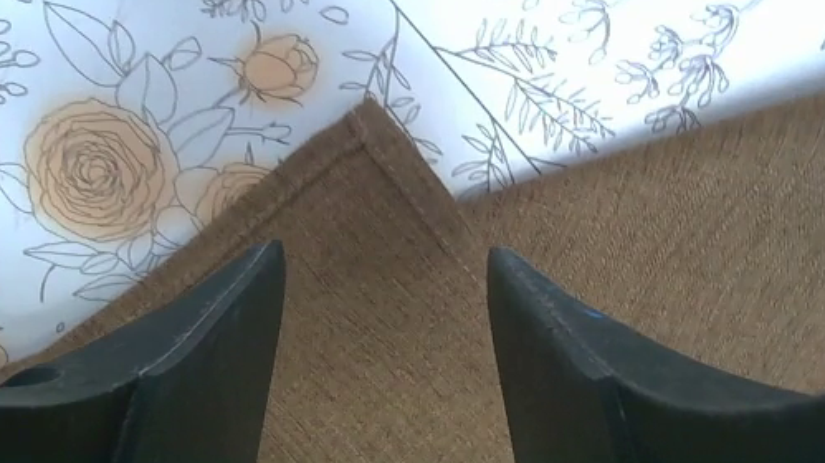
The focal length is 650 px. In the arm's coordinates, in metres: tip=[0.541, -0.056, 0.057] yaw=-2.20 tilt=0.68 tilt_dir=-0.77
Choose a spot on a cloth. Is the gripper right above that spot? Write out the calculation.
Cloth: pixel (759, 242)
Where the gripper would land: (371, 224)
Error right in the image ≈ 0.116 m
Error up in the image ≈ -0.007 m
Image right, in the arm's axes = (cos(yaw), sin(yaw)) = (cos(-2.20), sin(-2.20)) = (-0.589, -0.808)
Image up, in the arm's axes = (-sin(yaw), cos(yaw)) = (0.808, -0.589)
Move = error right × image right + error up × image up = 0.116 × (-0.589, -0.808) + (-0.007) × (0.808, -0.589) = (-0.074, -0.090) m
Target = tip + move = (0.541, -0.056) + (-0.074, -0.090) = (0.467, -0.146) m
Distance to move = √((-0.074)² + (-0.090)²) = 0.117 m
Lined up (within 0.02 m)? 0.117 ≥ 0.02, so no
